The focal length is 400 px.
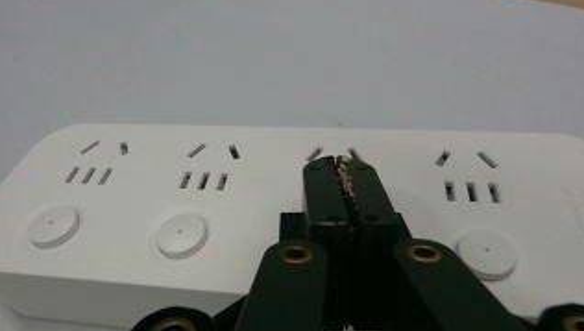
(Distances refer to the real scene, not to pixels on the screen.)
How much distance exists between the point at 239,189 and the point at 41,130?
15.2 centimetres

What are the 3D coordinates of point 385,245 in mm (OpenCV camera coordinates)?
(18, 15, 76)

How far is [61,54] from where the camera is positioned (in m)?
0.286

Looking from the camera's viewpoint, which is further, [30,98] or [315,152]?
[30,98]

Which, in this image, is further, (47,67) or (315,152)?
(47,67)

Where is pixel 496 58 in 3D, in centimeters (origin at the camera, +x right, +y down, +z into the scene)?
(11.9, -6.2, 23.4)

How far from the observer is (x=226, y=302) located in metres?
0.104

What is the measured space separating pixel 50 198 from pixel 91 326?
0.044 meters

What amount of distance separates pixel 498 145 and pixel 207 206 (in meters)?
0.096

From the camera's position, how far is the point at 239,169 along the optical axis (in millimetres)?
134

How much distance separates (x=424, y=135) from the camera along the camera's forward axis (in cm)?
13.8

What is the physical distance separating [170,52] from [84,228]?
18.0cm

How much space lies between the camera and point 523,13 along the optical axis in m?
0.272

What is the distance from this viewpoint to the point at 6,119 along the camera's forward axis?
230 millimetres

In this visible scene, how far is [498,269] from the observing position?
0.097 metres

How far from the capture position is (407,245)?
0.072m

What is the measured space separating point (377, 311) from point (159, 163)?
91 millimetres

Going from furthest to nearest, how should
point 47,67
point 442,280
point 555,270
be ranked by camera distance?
point 47,67 > point 555,270 > point 442,280

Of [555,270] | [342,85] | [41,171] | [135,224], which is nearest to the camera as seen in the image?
[555,270]

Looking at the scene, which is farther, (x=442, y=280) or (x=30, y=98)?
(x=30, y=98)

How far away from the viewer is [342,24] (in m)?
0.282

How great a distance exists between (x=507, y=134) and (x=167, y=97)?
177 millimetres

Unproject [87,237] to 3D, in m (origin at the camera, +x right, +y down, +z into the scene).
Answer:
(-0.060, 0.021, 0.118)
